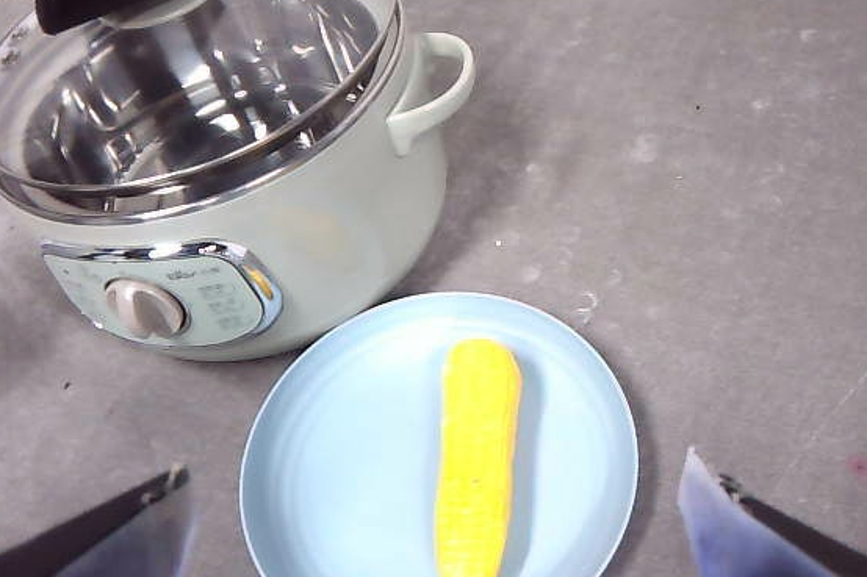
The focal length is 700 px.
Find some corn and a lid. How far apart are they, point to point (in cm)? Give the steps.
Corn: at (479, 463), depth ≈ 32.9 cm
Lid: at (244, 69), depth ≈ 48.7 cm
Offset in the image plane ≈ 29.0 cm
Depth offset = 48.7 - 32.9 = 15.8 cm
Total distance = √(offset in the image plane² + depth offset²) = √(29.0² + 15.8²) = 33.0 cm
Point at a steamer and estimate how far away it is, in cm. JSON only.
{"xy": [354, 229], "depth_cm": 37.0}
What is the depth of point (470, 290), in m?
0.438
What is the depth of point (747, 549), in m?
0.094
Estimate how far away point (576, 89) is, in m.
0.528
